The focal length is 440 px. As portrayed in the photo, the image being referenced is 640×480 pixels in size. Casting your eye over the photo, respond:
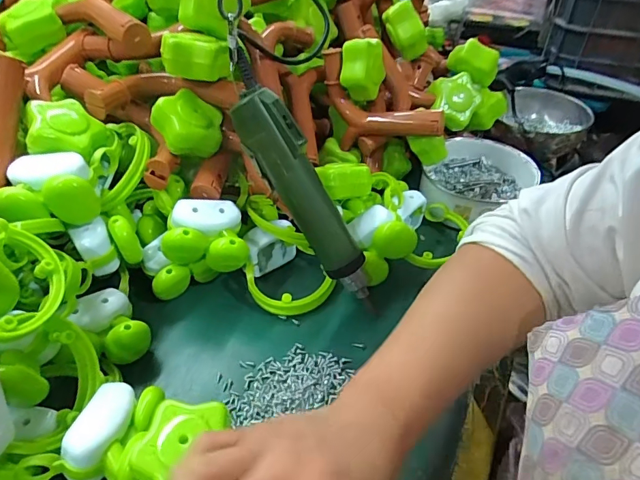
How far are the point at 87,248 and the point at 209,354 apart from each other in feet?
0.499

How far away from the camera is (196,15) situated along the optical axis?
41.1 centimetres

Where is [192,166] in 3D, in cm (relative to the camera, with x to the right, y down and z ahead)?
(-14.2, -8.2, 48.5)

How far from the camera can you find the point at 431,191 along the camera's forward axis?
1.807 feet

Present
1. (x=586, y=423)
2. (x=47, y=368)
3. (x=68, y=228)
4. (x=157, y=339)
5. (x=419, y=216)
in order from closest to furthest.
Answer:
(x=586, y=423)
(x=47, y=368)
(x=68, y=228)
(x=157, y=339)
(x=419, y=216)

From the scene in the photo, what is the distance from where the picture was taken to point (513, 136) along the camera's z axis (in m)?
0.618

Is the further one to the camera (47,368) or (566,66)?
(566,66)

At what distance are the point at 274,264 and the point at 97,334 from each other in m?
0.205

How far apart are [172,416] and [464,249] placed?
10.12 inches

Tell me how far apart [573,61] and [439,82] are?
24.5 centimetres

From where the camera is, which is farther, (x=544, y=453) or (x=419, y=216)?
(x=419, y=216)

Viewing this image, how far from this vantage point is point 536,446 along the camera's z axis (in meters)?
0.232

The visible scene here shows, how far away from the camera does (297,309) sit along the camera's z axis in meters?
0.460

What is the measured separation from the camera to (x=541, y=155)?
2.076ft

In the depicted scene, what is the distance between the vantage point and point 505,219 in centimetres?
35.8

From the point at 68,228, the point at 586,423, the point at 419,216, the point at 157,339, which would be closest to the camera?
the point at 586,423

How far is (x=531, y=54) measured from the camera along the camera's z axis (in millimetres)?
795

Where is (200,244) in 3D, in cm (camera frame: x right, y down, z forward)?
(-11.8, 0.5, 42.6)

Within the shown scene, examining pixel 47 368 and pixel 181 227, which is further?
pixel 181 227

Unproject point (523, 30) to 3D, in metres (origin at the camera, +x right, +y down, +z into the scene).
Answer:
(0.346, -0.358, 0.779)

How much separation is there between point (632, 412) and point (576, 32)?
23.58 inches

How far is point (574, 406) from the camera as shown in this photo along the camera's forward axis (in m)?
0.223

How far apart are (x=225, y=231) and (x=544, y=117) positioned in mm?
520
